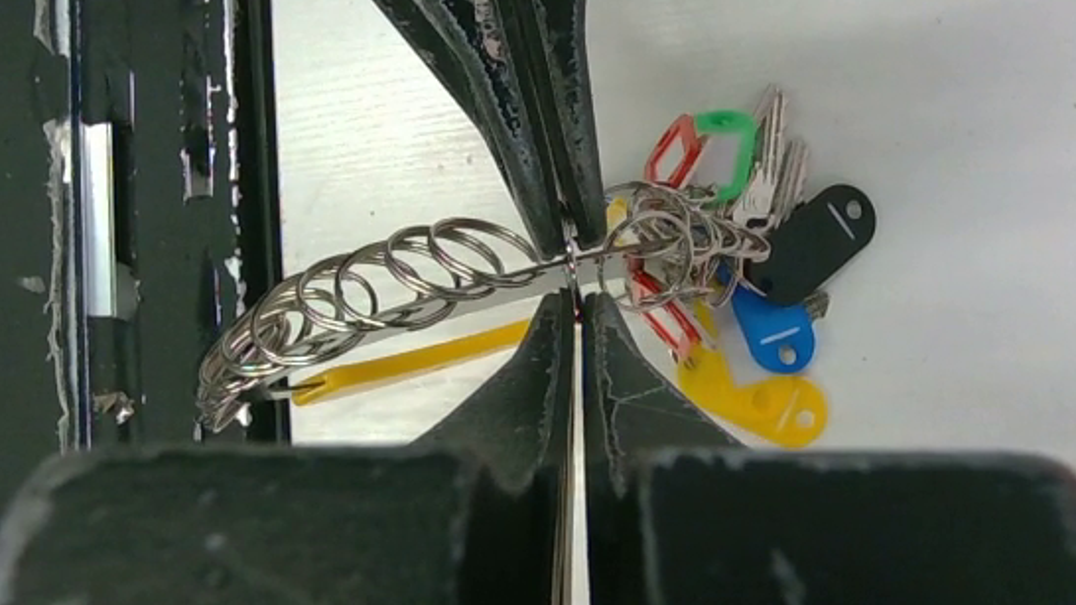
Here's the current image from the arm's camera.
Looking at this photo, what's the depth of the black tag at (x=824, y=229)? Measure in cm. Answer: roughly 23.7 centimetres
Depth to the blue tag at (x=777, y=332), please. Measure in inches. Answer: roughly 9.4 inches
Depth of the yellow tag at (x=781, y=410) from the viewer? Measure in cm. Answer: roughly 23.9 centimetres
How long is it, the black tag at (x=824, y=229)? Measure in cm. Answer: roughly 4.5 centimetres
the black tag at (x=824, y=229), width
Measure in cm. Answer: roughly 2.2 centimetres
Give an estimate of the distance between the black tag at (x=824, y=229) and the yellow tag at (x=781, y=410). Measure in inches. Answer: roughly 2.3 inches
